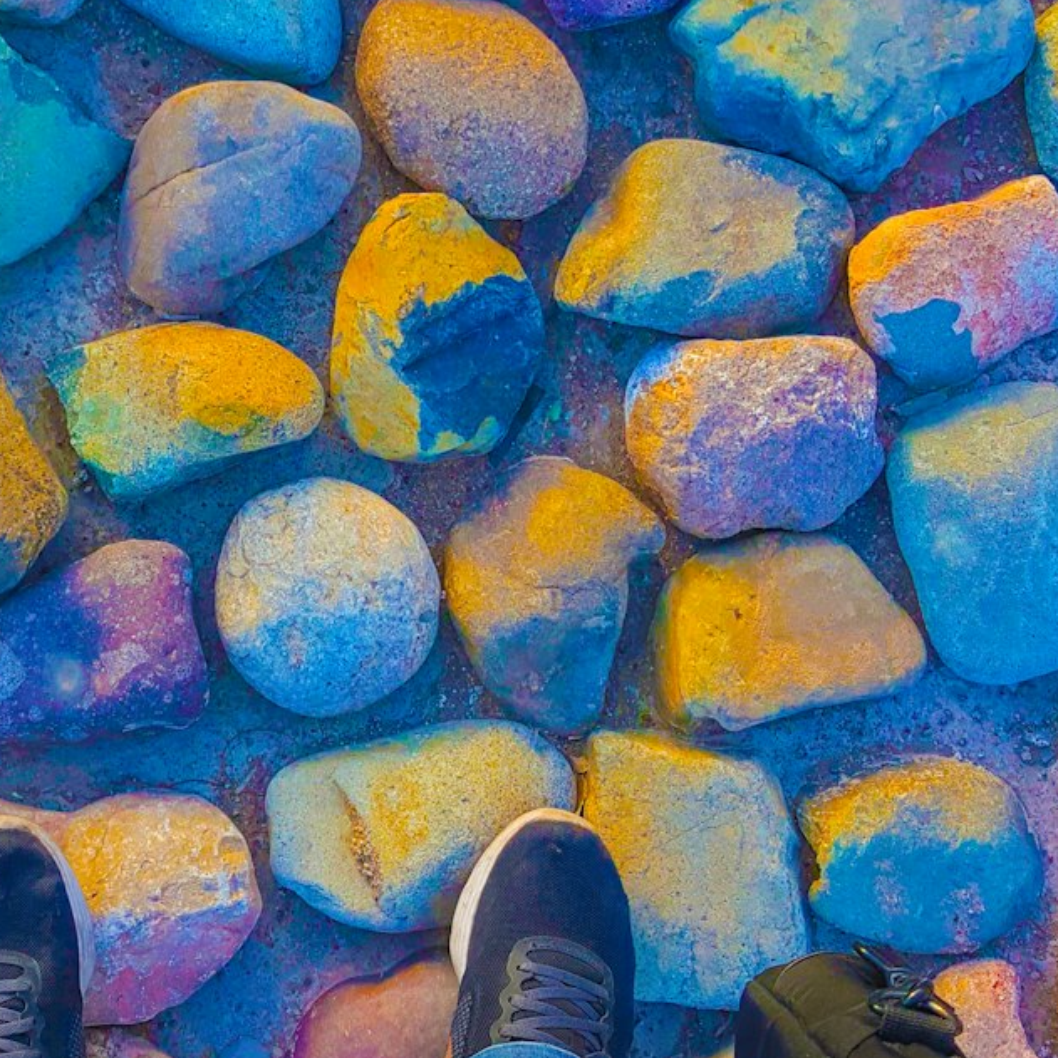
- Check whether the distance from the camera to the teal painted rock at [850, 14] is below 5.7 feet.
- yes
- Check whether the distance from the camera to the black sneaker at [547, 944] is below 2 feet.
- no
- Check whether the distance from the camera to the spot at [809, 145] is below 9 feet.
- yes
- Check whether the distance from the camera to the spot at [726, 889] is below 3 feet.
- no
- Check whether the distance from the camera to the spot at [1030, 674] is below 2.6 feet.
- no
